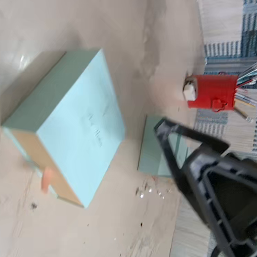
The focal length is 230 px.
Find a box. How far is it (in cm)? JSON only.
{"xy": [80, 126], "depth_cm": 17.2}
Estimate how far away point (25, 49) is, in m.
0.158
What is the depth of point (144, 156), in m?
0.368
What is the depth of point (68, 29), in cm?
19.1
